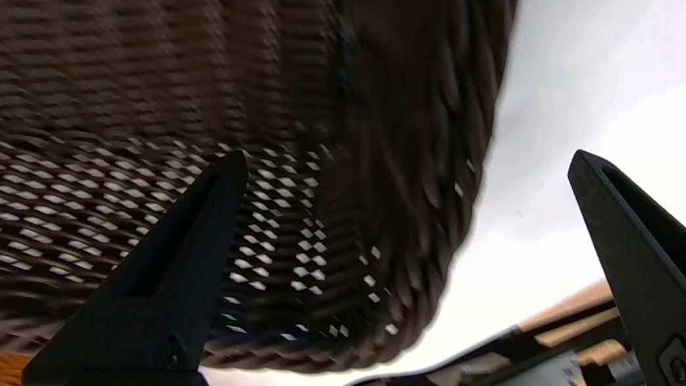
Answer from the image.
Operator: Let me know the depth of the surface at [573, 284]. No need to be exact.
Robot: approximately 27 cm
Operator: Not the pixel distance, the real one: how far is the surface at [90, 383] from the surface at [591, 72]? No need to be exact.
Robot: approximately 23 cm
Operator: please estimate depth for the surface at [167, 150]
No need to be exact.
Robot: approximately 21 cm
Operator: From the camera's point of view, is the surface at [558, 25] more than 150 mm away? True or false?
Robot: true
